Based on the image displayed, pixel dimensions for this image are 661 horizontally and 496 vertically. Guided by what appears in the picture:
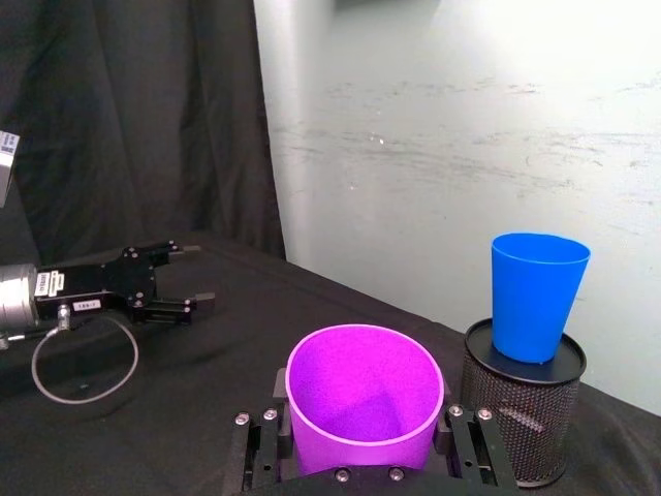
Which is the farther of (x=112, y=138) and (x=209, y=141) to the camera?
(x=209, y=141)

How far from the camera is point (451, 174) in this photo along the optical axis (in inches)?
29.92

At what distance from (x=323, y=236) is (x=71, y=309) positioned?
744 mm

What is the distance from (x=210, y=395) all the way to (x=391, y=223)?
0.590 meters

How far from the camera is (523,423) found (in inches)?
11.09

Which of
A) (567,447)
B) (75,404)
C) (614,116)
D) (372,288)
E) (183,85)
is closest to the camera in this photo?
(567,447)

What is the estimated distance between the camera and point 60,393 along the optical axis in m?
0.406

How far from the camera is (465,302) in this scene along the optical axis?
0.819 metres

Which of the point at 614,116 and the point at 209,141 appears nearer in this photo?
the point at 614,116

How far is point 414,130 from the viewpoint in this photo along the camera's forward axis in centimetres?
79.0

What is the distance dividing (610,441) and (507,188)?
45.1 cm

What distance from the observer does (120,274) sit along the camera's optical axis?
38.7 centimetres

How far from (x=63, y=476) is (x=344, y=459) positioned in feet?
1.039

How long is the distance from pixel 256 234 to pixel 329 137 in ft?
1.002

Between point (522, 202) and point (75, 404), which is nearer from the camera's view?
point (75, 404)

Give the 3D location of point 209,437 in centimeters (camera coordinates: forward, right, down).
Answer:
(35.2, -10.5, 16.4)

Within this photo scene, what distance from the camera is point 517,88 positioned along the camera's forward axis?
639 millimetres

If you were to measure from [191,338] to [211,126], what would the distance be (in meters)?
0.568

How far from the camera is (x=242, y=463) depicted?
120 mm

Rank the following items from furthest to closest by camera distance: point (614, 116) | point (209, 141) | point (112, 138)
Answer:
point (209, 141) > point (112, 138) > point (614, 116)

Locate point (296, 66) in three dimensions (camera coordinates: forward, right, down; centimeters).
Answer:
(96.4, -7.7, -43.3)

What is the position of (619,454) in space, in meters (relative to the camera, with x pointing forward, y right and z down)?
(0.322, 0.231, 0.164)

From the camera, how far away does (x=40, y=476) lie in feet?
1.043
